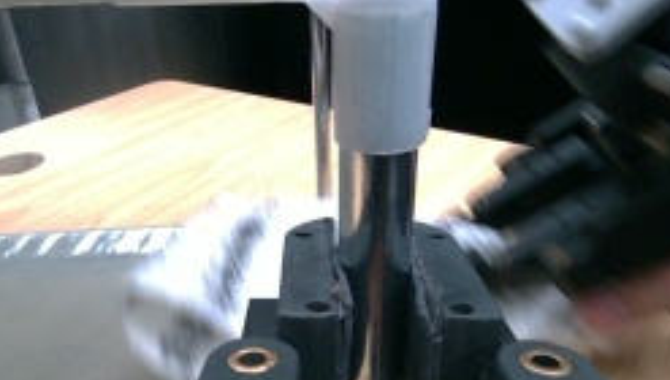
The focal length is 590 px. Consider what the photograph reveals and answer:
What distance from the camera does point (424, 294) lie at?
8.8 cm

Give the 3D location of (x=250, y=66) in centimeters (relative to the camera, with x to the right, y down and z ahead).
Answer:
(-22.3, -32.1, 156.3)

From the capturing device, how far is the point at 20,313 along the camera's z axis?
12.29 inches

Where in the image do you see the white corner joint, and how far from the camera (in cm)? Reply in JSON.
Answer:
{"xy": [381, 61], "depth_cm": 7.5}

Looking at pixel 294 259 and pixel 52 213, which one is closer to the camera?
pixel 294 259

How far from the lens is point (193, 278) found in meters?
0.230

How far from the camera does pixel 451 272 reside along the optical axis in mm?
91

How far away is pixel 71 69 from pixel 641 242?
2.030 meters

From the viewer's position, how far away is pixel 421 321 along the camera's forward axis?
3.27 inches

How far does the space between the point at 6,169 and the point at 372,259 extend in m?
0.500

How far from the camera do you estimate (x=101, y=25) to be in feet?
7.001

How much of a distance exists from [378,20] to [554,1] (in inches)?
5.58

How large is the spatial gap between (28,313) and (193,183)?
174mm

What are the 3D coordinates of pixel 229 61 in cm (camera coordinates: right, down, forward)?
(-27.6, -33.1, 154.0)

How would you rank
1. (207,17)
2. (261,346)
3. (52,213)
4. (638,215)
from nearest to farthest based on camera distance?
1. (261,346)
2. (638,215)
3. (52,213)
4. (207,17)

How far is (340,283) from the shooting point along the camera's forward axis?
0.290ft

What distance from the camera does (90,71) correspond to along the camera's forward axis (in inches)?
80.74

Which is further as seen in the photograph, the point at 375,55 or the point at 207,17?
the point at 207,17
